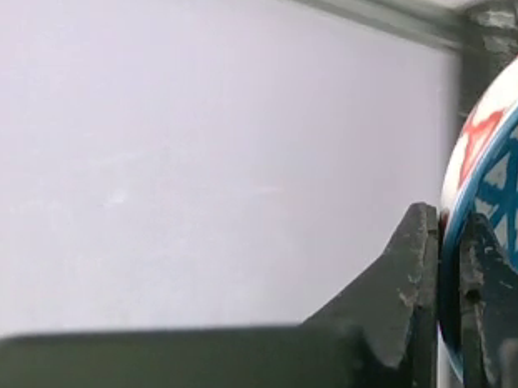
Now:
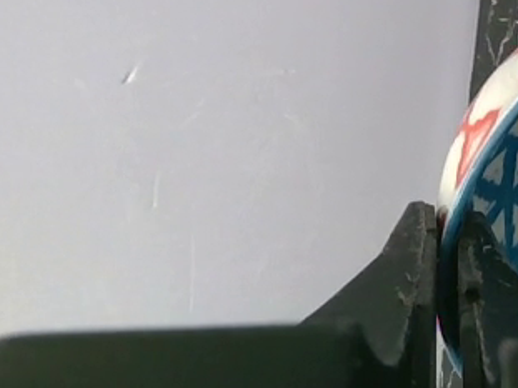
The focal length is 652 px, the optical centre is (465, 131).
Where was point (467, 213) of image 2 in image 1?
on the gripper
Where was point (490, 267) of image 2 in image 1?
on the gripper
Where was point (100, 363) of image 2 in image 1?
on the gripper
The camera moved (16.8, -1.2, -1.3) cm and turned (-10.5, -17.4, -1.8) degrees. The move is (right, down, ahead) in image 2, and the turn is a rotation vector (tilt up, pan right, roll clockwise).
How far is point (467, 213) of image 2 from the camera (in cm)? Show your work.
In image 1: it moves with the camera, so can't triangulate
Depth by eye ≈ 12.6 cm
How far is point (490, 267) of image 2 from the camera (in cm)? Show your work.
In image 1: it moves with the camera, so can't triangulate
Depth by eye ≈ 10.1 cm
